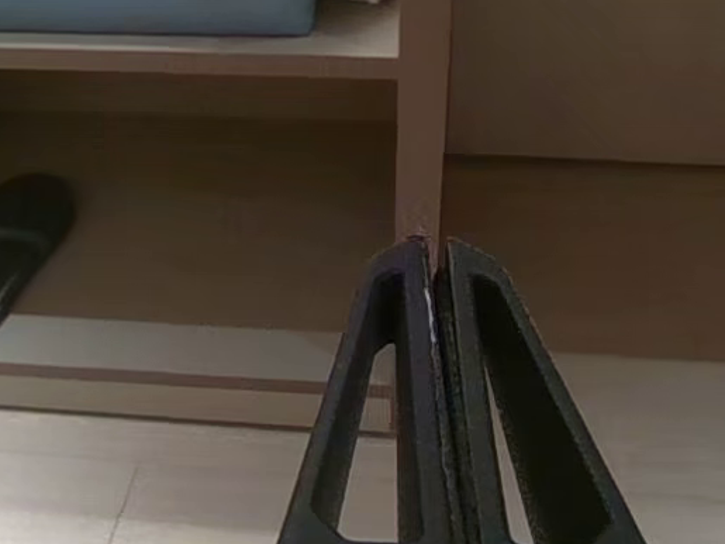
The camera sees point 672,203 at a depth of 1241 mm.
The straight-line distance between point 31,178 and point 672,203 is 834 mm.
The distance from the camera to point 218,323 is 991 mm.
